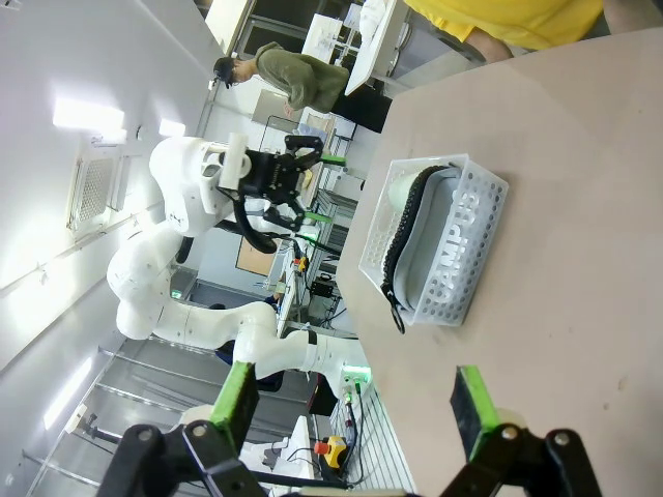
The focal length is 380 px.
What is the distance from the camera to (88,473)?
1755mm

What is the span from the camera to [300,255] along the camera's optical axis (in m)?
2.416

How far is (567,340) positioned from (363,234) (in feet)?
2.365

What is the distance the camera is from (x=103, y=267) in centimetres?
289.1

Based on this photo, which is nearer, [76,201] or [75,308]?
[76,201]

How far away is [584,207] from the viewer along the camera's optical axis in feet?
0.958

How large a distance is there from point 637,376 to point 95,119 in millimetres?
2887

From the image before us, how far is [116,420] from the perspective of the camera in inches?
94.52

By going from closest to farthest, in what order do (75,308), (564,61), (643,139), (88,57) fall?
(643,139), (564,61), (88,57), (75,308)

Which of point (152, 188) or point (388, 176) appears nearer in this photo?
point (388, 176)

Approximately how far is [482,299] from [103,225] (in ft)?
10.480

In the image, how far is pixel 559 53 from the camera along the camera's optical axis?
34.9 cm

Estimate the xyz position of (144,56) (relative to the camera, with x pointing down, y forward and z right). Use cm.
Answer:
(-163.1, 249.3, -153.4)

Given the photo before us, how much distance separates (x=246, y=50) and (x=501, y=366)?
5.665m

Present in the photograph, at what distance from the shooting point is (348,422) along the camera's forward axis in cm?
97.1

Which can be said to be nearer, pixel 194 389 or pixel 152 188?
pixel 194 389

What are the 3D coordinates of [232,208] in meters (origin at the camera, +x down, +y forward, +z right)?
(-0.079, 0.610, -0.167)

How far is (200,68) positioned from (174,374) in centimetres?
338.9

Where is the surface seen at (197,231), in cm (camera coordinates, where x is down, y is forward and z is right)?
(-4.3, 62.8, -23.6)

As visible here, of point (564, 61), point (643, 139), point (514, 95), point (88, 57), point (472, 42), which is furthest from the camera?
point (88, 57)

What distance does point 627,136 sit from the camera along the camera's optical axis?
24.7 cm

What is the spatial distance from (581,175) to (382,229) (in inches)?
16.42

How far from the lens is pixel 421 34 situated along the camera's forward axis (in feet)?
10.196
